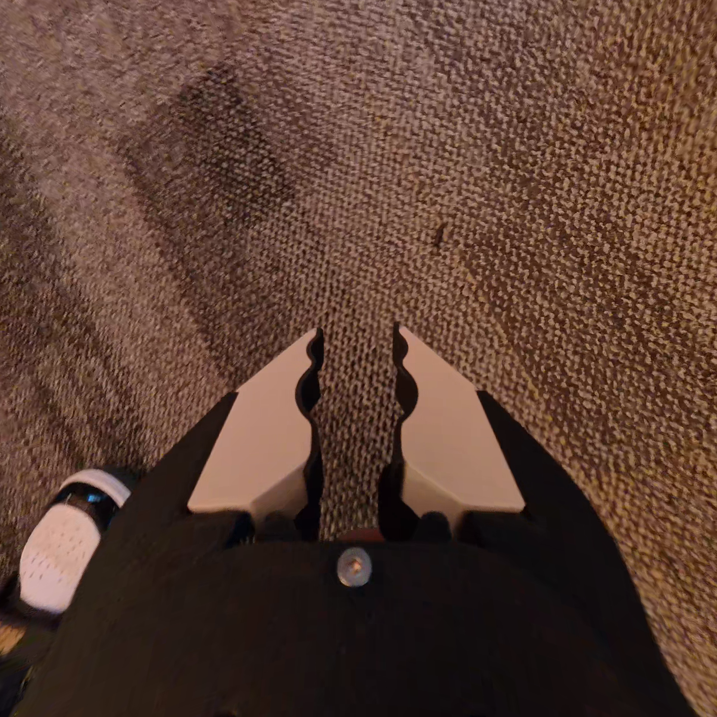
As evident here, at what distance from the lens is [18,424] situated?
0.893ft

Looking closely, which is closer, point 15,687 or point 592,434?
point 592,434

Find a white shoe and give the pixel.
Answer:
(58, 543)

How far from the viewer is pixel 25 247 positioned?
0.871 feet

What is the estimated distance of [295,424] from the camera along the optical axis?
8.1cm

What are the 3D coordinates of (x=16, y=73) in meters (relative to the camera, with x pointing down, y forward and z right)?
(-0.260, 0.275, -0.312)

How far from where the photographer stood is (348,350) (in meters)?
0.215

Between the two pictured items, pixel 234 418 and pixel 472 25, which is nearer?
pixel 234 418

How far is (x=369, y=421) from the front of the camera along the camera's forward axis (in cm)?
21.4

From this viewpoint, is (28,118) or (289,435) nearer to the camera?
(289,435)

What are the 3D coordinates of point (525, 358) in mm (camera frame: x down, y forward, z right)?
(0, 189, 105)

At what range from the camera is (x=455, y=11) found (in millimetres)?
197

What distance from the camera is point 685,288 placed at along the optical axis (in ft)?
0.569

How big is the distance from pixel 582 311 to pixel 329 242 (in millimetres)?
170

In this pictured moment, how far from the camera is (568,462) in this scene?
0.185 m

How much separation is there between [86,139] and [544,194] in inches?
14.31

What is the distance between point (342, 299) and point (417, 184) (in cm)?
9.3
